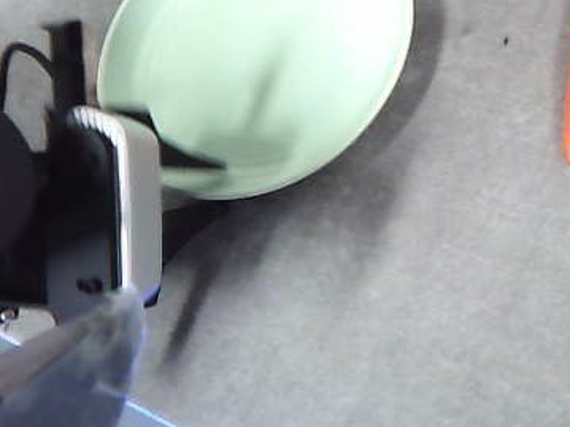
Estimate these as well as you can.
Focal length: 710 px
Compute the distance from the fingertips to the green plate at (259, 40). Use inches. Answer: Roughly 13 inches
